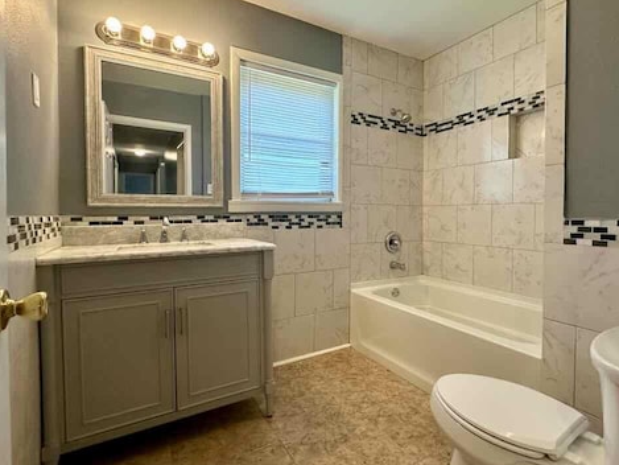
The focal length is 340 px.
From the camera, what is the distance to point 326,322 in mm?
2623

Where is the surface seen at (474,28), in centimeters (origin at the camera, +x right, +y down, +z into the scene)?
(124, -153, 238)

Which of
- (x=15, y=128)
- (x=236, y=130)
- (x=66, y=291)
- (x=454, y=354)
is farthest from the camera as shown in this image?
(x=236, y=130)

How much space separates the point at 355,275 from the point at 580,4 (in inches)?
81.9

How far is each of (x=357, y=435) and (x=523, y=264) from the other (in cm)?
157

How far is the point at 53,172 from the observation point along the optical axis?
5.87ft

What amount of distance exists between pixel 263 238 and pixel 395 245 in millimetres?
1169

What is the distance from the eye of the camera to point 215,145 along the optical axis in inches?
86.4

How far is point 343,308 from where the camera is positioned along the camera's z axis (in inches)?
106

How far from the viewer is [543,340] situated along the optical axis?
141 cm

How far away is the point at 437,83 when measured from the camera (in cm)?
281

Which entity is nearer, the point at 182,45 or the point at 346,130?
the point at 182,45

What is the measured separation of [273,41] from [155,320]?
1.91 m

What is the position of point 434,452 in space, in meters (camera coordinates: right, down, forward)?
(0.57, 0.98, 1.50)

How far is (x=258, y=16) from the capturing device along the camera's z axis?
2.29 m

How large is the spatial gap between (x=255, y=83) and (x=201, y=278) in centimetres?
140

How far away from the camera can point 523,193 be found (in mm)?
2202

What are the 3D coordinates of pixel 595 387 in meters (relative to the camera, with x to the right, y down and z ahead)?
(1.11, 0.60, 1.22)

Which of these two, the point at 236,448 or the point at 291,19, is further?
the point at 291,19

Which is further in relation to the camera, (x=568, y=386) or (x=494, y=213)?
(x=494, y=213)

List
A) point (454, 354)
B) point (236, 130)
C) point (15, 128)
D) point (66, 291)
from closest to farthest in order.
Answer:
1. point (15, 128)
2. point (66, 291)
3. point (454, 354)
4. point (236, 130)

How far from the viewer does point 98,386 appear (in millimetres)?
1524

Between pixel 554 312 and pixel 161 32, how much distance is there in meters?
2.52
